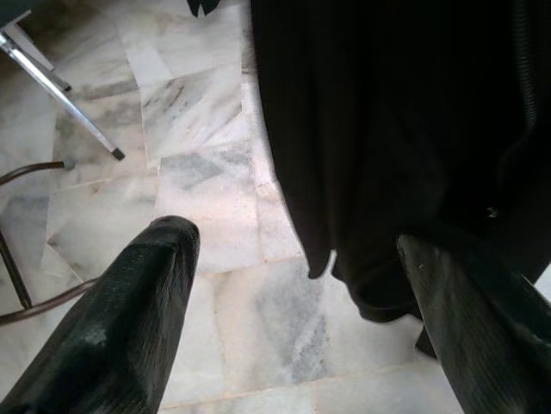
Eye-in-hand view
the spot at [425, 380] z distance from camera: 601 mm.
the spot at [34, 304]/the spot at [165, 28] closer to camera: The spot at [34, 304].
sensor-to-spot at [271, 252] distance: 760 mm.
greater camera distance (the spot at [91, 199], the spot at [15, 285]): The spot at [91, 199].
the spot at [256, 223] observed depth: 794 mm.
the spot at [34, 304] → the spot at [425, 380] length: 848 mm.
